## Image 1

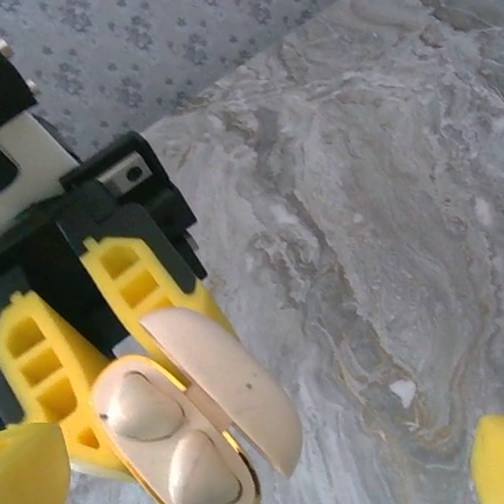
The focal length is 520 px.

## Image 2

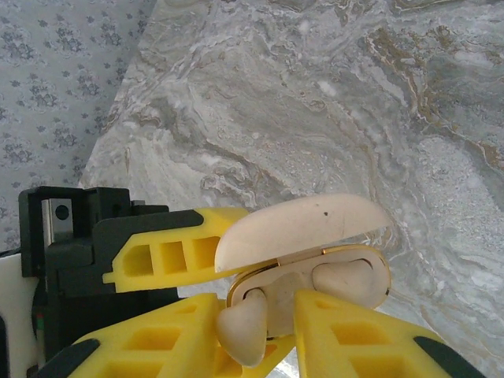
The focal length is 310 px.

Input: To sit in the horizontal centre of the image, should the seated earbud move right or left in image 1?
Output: right
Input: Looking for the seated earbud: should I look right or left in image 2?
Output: right
